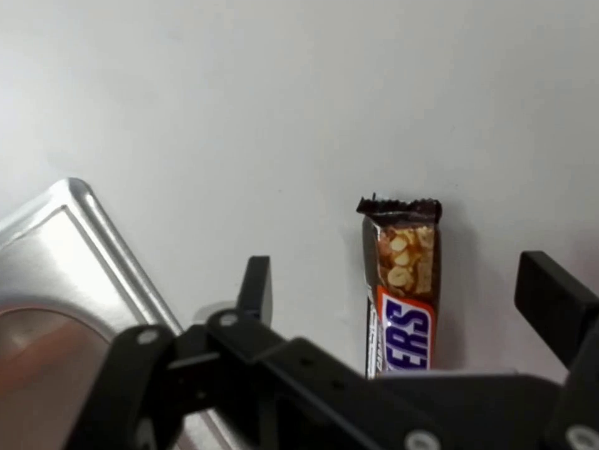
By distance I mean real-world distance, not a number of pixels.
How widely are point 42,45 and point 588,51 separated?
0.22 m

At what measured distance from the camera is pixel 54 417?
231mm

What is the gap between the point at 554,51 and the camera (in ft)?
0.59

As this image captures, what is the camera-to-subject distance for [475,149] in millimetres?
188

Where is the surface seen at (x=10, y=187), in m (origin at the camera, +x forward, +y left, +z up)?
(0.207, 0.129, 0.017)

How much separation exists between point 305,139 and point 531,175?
9.5 cm

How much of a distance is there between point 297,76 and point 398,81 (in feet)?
0.14

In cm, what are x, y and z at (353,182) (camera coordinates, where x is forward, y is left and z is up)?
(19.5, -2.3, 1.8)

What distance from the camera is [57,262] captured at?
208mm

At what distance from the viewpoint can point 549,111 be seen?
0.602ft

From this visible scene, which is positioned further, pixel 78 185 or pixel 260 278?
pixel 78 185

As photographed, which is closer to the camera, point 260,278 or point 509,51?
point 260,278

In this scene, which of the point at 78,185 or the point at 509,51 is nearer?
the point at 509,51

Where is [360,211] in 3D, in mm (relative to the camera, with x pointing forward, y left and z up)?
(192, -26, 6)

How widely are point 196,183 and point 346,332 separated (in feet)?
0.31

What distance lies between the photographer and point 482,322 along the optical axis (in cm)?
20.3

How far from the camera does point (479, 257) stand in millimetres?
197

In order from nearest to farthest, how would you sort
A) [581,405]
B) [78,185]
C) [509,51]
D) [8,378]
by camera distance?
[581,405] < [509,51] < [78,185] < [8,378]

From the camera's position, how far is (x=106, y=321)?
213 millimetres

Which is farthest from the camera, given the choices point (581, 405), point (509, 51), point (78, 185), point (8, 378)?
point (8, 378)

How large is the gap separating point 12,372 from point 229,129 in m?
0.16

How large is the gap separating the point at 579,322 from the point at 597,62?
0.12m

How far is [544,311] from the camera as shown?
0.14 meters
